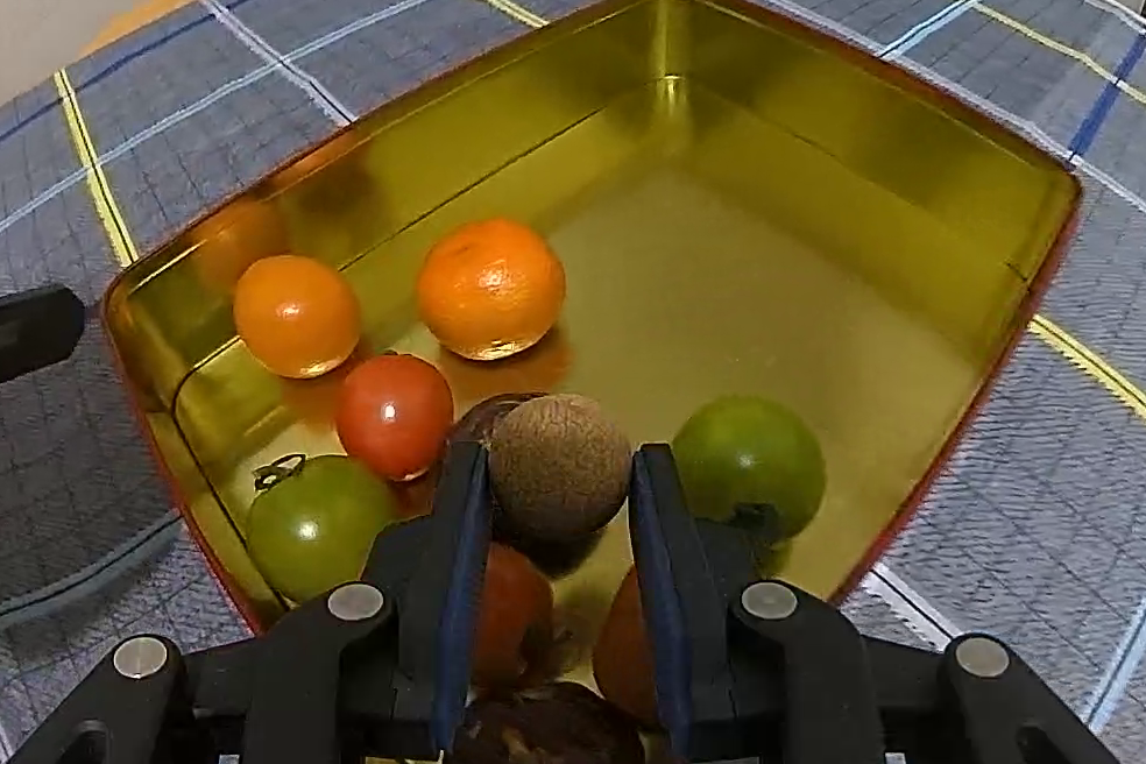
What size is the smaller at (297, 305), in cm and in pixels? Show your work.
Actual span ~ 3.5 cm
Edges: (297, 255), (297, 381)
Apparent span = 381 - 255 = 126 px
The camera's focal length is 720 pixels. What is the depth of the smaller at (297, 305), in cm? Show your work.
Depth = focal length * actual span / apparent span = 720 * 3.5 / 126 = 20.0 cm
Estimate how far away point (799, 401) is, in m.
0.189
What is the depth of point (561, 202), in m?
0.246
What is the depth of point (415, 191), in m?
0.236
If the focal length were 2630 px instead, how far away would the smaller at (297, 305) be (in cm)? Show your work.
Depth = focal length * actual span / apparent span = 2630 * 3.5 / 126 = 73.1 cm
